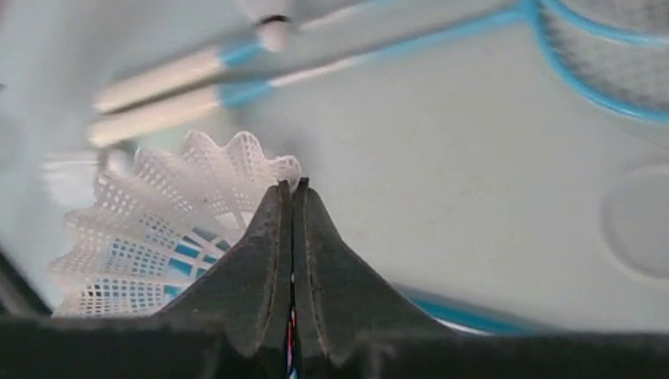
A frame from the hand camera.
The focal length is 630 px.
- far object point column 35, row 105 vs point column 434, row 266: point column 35, row 105
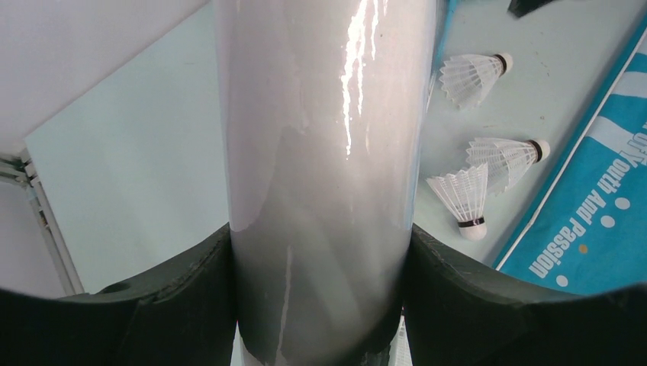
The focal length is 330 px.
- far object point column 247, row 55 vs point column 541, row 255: point column 541, row 255
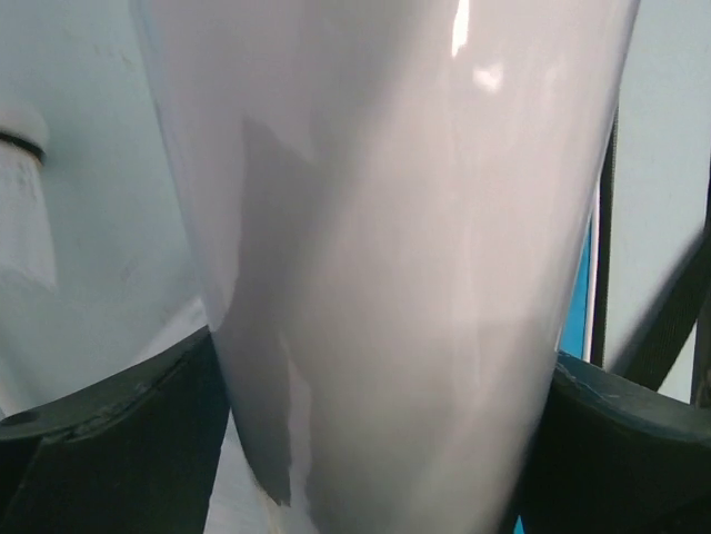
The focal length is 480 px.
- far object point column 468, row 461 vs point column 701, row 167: point column 701, row 167
